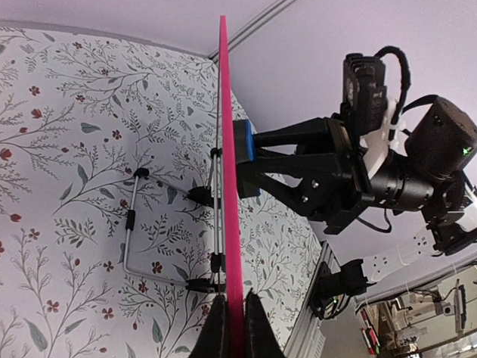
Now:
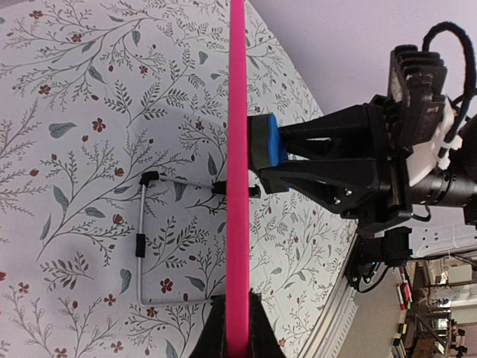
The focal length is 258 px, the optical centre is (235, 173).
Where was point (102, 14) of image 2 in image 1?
[122, 61]
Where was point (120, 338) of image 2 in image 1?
[112, 305]
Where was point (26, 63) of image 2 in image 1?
[69, 75]
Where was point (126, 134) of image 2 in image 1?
[135, 147]
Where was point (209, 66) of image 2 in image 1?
[194, 118]
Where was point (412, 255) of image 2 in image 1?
[367, 281]
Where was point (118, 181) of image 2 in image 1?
[127, 176]
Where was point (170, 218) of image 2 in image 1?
[163, 215]
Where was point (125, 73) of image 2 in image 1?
[136, 106]
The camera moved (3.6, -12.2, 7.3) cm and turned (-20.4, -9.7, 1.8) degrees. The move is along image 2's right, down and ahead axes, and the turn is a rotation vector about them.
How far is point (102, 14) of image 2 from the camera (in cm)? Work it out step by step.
In image 1: (122, 61)
Lens distortion: too large to triangulate
Depth by eye ≈ 29.3 cm
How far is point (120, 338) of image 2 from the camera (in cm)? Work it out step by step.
In image 1: (112, 305)
Lens distortion: too large to triangulate
Depth by eye ≈ 21.8 cm
